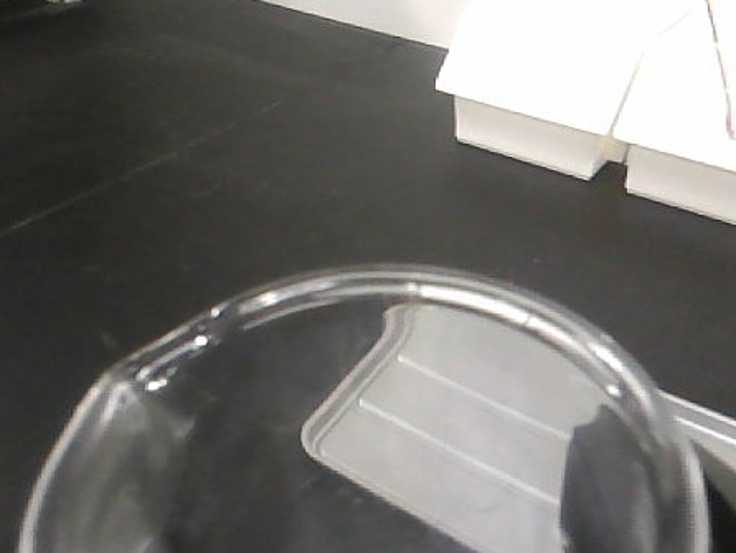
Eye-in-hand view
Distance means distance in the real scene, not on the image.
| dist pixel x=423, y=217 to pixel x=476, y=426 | 0.51 m |
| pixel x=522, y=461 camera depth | 0.12 m |
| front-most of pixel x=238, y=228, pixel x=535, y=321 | pixel x=535, y=321 |
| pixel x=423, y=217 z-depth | 0.62 m |
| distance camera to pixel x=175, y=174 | 0.67 m |
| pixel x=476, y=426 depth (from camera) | 0.12 m |
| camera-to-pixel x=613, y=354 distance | 0.10 m |
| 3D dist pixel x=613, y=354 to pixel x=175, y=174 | 0.61 m |
